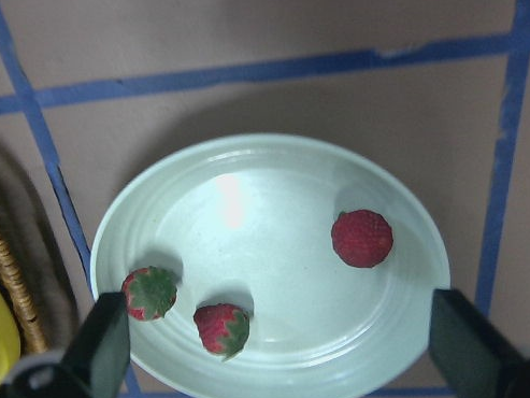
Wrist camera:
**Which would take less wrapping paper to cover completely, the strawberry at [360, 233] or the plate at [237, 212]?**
the strawberry

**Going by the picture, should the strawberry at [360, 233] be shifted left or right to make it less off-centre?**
left

